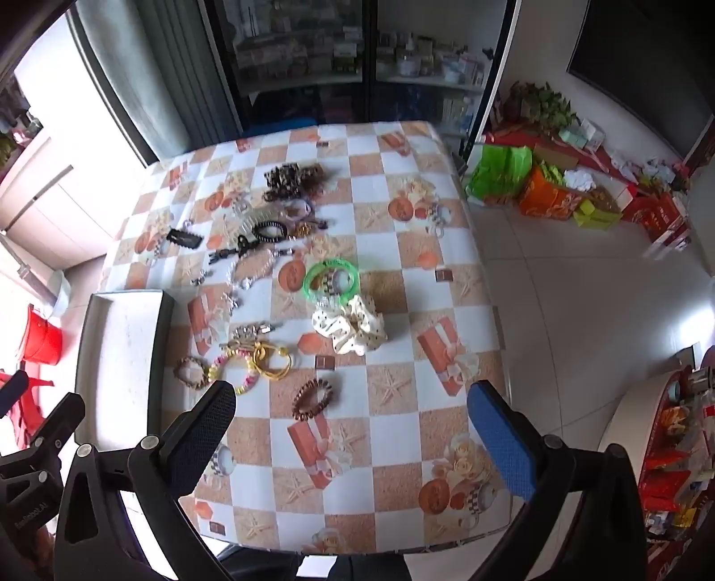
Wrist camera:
**In the actual world, the point at (x=530, y=282) is how far from the point at (x=414, y=97)? Round it.**
0.89 m

**what depth is the point at (x=432, y=348) at
Round it.**
0.35 m

**What distance separates the point at (x=376, y=109) from the camera? Round it.**
0.81 m

**Compared to the point at (x=414, y=97), how much farther from the lens is the point at (x=507, y=241)? Round it.**
0.31 m

